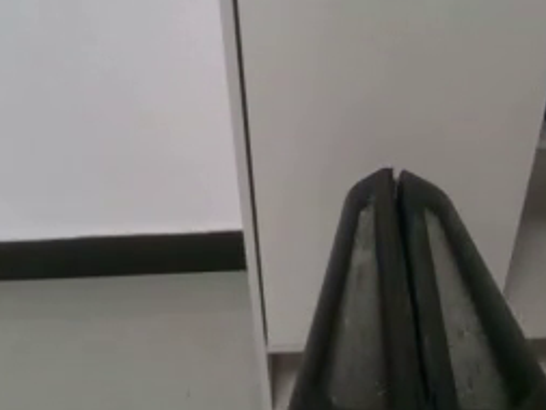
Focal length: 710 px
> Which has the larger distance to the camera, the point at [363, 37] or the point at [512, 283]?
the point at [512, 283]
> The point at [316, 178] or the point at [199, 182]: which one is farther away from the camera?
the point at [199, 182]
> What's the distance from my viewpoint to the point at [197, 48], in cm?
76.1 cm
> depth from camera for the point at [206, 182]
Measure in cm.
87.0 cm
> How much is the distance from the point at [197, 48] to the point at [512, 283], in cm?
41.9 cm
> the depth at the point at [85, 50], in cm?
76.4 cm
